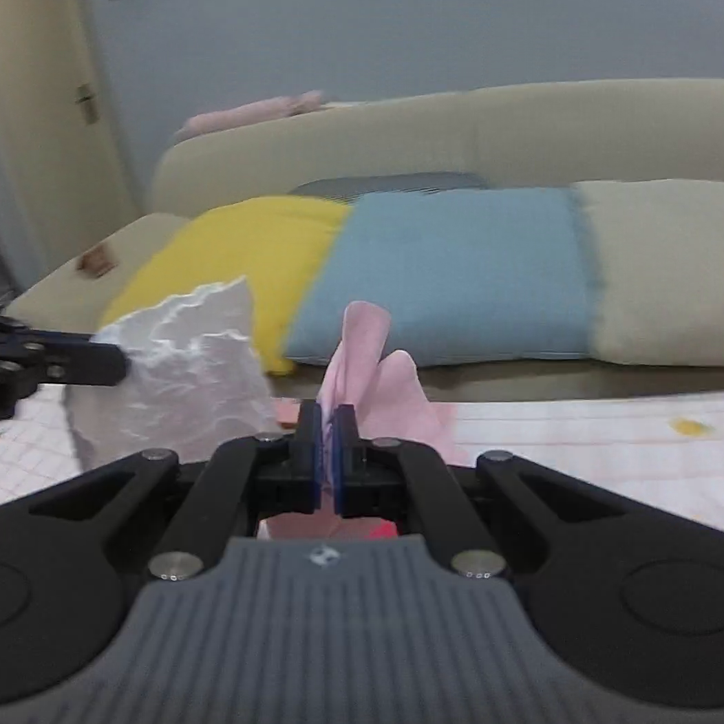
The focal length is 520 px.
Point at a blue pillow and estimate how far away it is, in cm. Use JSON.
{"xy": [480, 276], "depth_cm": 65.6}
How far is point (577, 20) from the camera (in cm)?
108.1
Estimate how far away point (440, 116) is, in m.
1.200
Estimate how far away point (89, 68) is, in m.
2.598
